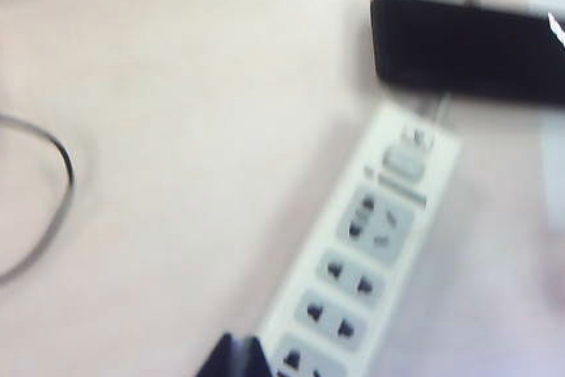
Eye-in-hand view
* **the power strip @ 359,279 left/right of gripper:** right
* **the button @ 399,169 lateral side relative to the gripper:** right
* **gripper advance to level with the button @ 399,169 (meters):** 0.209
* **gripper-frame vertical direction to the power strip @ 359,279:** down
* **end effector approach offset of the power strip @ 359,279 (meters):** 0.155
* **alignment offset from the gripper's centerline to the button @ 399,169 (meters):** right by 0.064; down by 0.110
